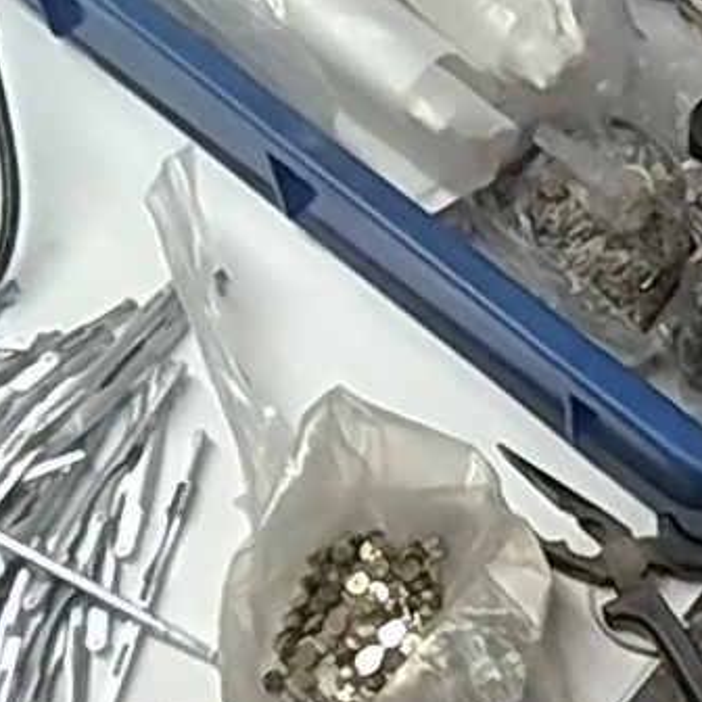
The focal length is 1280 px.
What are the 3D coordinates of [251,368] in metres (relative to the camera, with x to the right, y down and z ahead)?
(-0.037, 0.007, 0.498)

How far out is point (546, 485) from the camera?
1.454 ft

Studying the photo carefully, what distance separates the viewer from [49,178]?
54.9 centimetres

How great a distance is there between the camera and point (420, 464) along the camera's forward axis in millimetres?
401

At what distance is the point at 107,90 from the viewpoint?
0.575m

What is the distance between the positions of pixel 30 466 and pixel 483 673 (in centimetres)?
17.6

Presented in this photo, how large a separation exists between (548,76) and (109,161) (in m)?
0.194

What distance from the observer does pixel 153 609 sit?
433 millimetres

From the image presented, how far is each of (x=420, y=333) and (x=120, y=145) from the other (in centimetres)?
16.2

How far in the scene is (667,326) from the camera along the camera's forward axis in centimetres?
45.6

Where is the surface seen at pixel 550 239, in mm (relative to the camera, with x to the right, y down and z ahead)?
(74, -41, 472)

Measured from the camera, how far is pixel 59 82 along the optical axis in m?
0.576

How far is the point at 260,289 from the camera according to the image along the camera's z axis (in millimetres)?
513

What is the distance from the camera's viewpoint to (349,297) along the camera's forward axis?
1.656ft

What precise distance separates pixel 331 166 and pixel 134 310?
106 millimetres

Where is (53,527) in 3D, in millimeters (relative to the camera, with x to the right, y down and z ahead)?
(-101, 61, 450)
